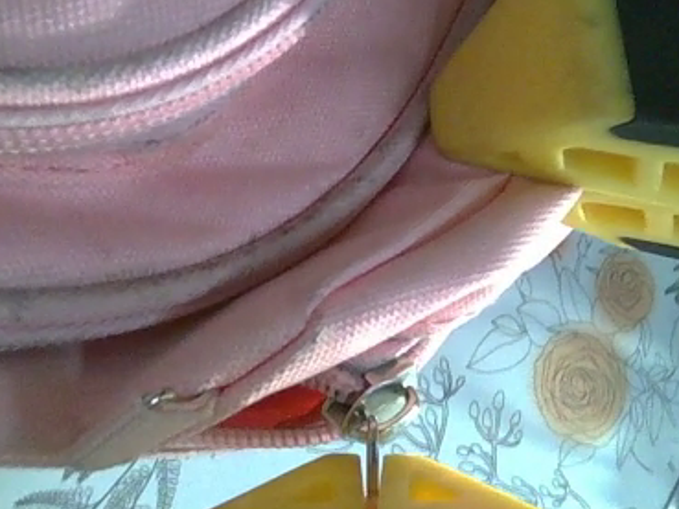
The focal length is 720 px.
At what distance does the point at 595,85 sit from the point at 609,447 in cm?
18.8

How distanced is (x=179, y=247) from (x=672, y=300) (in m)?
0.223

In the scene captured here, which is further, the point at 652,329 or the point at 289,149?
the point at 652,329

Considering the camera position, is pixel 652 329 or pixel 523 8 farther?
pixel 652 329

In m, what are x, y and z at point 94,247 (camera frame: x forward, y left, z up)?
(0.093, 0.032, 0.001)

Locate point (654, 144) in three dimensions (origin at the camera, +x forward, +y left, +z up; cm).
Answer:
(8.7, -3.9, 1.4)

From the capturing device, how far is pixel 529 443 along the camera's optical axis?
23.2 cm

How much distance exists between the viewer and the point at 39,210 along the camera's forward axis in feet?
0.296

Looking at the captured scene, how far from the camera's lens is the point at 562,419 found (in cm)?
23.8

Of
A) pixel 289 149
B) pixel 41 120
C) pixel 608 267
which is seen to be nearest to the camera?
pixel 41 120

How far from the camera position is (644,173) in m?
0.097

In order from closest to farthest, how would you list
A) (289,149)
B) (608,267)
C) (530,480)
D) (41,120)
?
(41,120), (289,149), (530,480), (608,267)

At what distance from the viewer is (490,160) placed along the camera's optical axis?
108mm

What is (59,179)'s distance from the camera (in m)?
0.092

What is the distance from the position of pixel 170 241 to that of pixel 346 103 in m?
0.035

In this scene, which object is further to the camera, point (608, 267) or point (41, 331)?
point (608, 267)

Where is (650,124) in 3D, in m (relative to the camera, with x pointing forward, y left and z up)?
(0.083, -0.037, 0.015)

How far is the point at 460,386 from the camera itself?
0.744 feet

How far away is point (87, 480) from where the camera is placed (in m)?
0.184

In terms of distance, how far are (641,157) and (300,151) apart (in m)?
0.048

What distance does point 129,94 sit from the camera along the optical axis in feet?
0.292

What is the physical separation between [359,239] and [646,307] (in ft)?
0.629

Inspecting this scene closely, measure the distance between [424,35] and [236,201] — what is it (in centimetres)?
4.5
